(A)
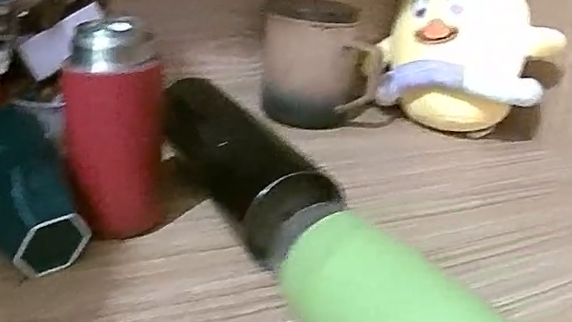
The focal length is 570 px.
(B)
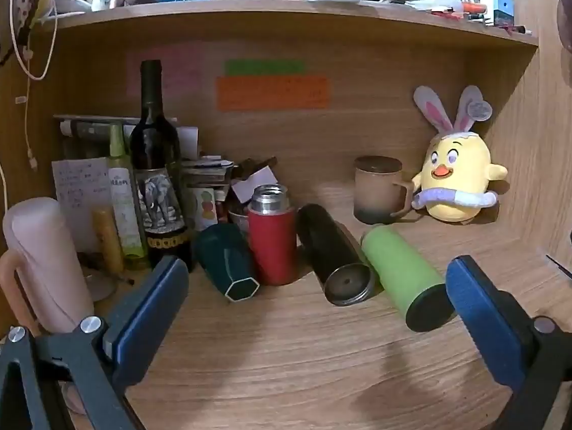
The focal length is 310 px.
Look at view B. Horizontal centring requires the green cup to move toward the left.
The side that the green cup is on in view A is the left.
